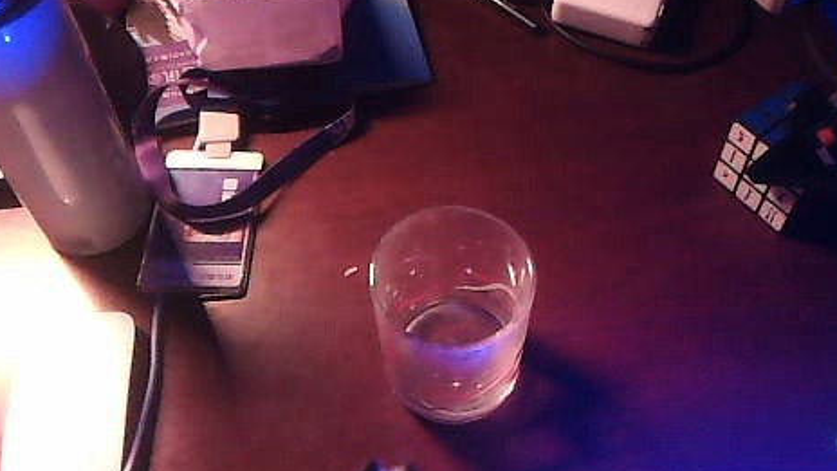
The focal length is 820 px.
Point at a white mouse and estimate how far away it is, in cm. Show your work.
Position in the image: (62, 453)
Edges: (8, 412), (125, 424)
Size in pixels = sqrt((125 - 8)^2 + (424 - 412)^2) = 118 px
Actual size ≈ 6.0 cm
Depth = focal length * actual size / size in pixels = 820 * 6.0 / 118 = 41.7 cm
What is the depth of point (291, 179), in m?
0.54
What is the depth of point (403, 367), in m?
0.39
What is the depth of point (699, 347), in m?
0.46
